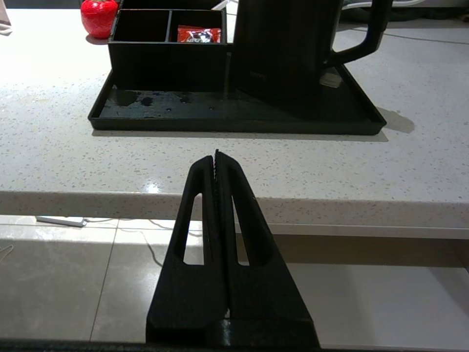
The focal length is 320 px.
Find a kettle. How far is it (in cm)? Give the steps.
Location: (284, 55)
Edge pixels: (232, 50), (375, 50)
Span in pixels = 375 - 232 = 143 px
Real span ≈ 17.0 cm
Depth = focal length × real span / span in pixels = 320 × 17.0 / 143 = 38.0 cm
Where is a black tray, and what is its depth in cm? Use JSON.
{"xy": [338, 111], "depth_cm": 38.3}
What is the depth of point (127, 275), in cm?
107.4
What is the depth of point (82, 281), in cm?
106.2
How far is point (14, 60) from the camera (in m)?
0.520
